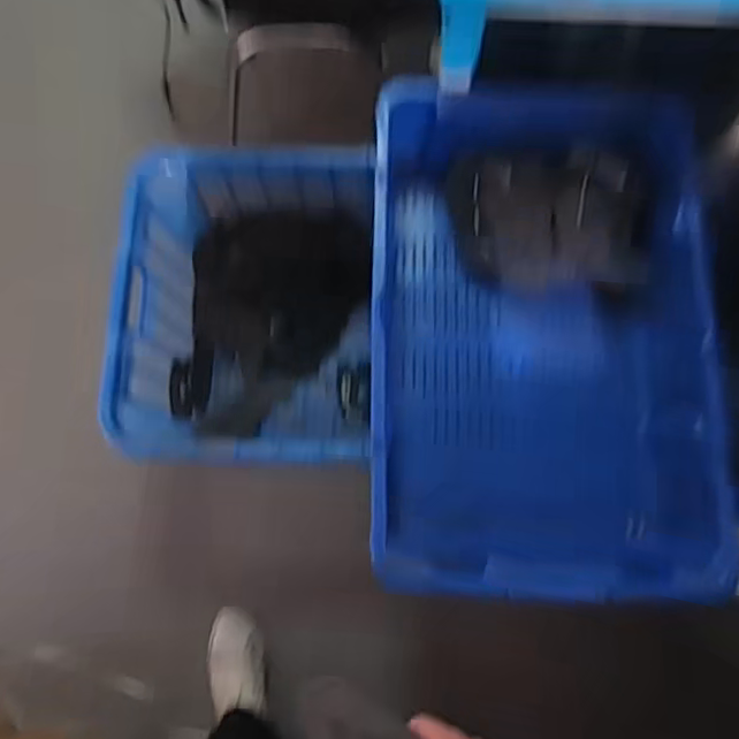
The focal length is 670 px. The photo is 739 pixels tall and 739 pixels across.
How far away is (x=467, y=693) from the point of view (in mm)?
1378

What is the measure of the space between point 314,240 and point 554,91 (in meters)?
0.514

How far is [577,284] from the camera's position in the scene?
1.020m

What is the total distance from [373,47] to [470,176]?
31.4cm

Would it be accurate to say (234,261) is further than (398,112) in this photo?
Yes

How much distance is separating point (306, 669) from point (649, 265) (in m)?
0.915

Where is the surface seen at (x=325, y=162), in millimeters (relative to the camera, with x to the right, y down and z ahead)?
(-75, -352, 1110)

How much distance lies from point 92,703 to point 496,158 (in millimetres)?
1262

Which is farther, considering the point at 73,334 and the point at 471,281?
the point at 73,334

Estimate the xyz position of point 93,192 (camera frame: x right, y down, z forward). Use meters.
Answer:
(-0.744, -0.478, 1.750)

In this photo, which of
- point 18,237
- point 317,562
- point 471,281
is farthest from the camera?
point 18,237

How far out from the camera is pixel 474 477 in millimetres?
1033

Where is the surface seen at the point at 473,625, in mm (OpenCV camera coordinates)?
(202, 496, 1364)

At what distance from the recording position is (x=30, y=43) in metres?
1.621

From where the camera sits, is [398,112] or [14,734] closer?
[398,112]

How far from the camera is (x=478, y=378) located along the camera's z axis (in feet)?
3.401

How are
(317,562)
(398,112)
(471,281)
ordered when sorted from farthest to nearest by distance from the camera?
(317,562), (471,281), (398,112)

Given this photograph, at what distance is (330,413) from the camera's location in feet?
4.606

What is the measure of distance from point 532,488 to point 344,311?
0.524 metres

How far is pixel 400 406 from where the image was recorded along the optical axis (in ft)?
3.367

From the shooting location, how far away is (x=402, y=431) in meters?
1.021

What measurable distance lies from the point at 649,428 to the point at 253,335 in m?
0.760

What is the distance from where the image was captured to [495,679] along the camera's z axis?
135.9cm
